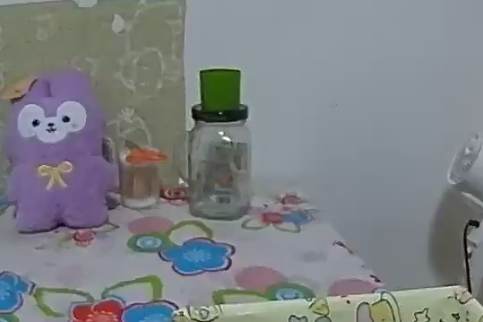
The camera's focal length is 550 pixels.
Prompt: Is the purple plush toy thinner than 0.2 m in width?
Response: yes

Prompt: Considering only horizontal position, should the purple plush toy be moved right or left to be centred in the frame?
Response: right

